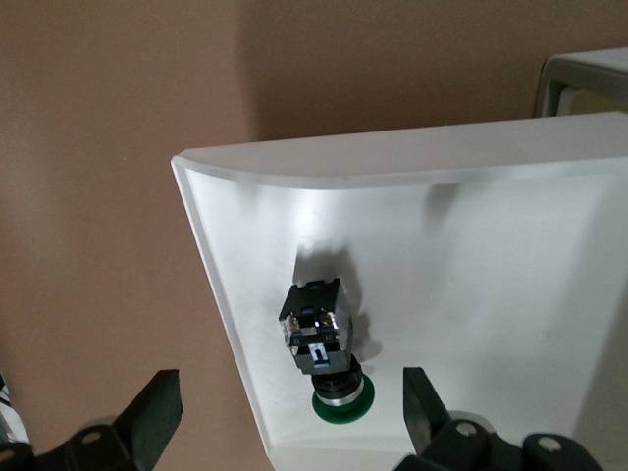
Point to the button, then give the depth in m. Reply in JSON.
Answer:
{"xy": [322, 339], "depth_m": 0.192}

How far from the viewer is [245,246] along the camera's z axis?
0.21m

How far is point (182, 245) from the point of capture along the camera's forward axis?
1.021 feet

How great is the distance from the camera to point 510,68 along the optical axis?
0.22 m

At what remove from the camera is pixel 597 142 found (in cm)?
12.5

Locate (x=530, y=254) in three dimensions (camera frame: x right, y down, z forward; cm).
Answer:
(11.0, 0.9, 19.4)

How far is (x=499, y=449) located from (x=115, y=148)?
28.6cm

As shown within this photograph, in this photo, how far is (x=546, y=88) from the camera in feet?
0.71

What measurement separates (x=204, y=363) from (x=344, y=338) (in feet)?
0.77

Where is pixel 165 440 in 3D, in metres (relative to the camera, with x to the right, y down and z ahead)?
(-0.054, 0.073, 0.135)

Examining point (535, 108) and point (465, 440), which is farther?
point (535, 108)

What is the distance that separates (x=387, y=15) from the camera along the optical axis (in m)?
0.21

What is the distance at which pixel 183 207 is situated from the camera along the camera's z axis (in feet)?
0.96

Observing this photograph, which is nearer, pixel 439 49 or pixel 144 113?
pixel 439 49

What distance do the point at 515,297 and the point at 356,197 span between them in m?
0.11

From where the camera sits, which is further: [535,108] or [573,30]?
[535,108]

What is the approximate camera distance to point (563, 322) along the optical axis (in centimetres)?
21.3

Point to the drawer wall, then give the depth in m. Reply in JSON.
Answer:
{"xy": [221, 293], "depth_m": 0.229}

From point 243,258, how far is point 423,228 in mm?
100
